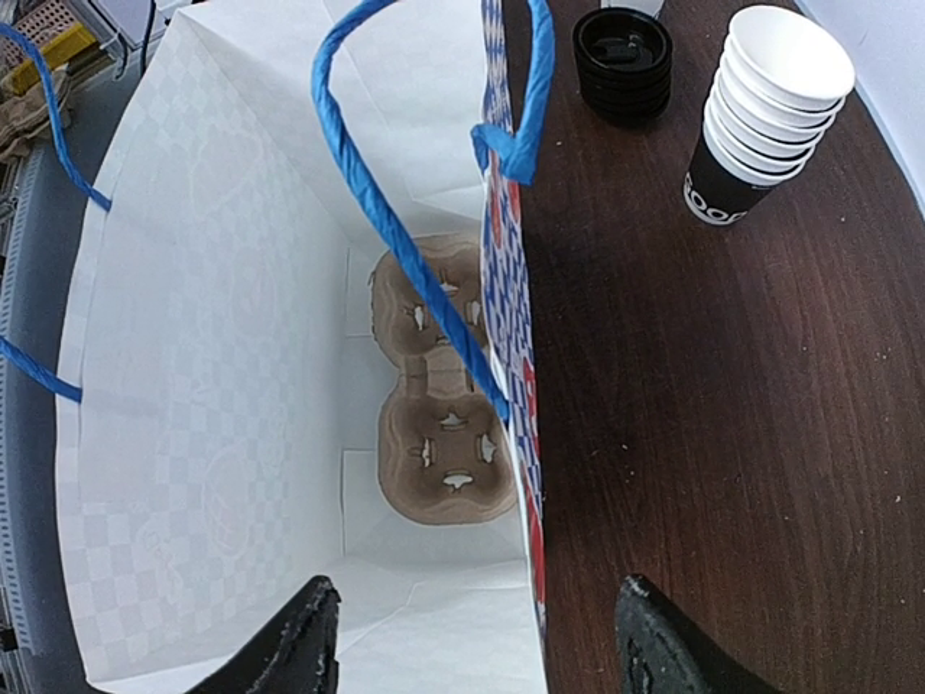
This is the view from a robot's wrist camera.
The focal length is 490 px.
How far apart are the jaw tips and the brown cup carrier? A rough figure will do.
Around 292 millimeters.
Should the TCP slide left or right to align with the bag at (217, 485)?
Left.
Along the line the hand is pointing, how far ahead of the fingertips does the bag lie? A rough figure will do.
Around 98 millimeters.
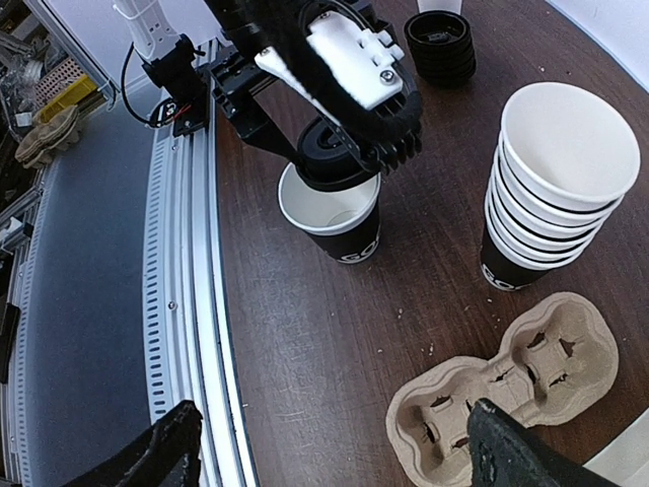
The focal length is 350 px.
How far apart are the jaw tips and the top cup at (571, 147)? A rough figure will do.
Around 184 millimeters.
